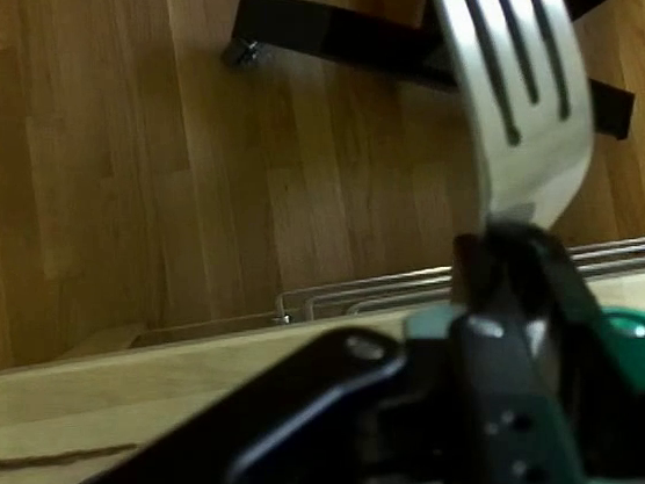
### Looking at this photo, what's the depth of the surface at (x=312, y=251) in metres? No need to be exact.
1.3

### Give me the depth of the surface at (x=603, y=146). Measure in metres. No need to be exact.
1.4

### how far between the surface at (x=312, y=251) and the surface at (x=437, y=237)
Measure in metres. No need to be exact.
0.2

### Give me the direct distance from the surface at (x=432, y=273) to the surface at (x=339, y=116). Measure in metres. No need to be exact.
0.3

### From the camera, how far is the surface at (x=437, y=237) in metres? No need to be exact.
1.3

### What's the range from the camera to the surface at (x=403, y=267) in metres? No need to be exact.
1.3

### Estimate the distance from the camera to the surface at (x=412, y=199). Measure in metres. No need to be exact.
1.3

